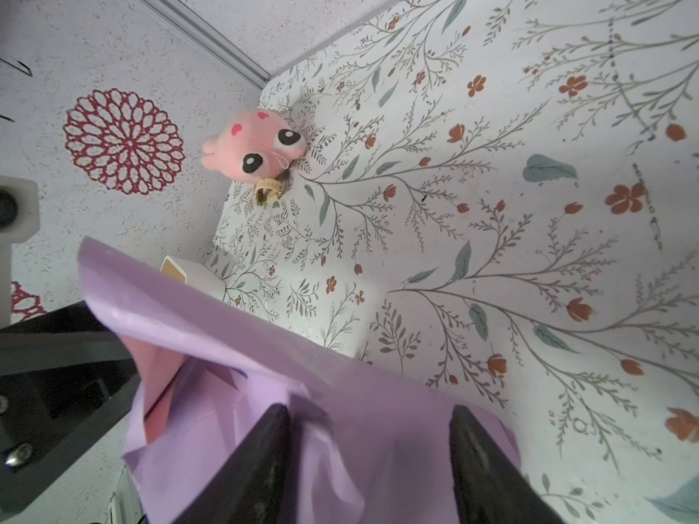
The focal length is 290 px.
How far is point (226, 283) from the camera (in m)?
0.482
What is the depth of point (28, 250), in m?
0.467
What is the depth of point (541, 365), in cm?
16.3
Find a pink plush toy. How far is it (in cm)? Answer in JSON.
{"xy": [254, 149], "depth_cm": 37.9}
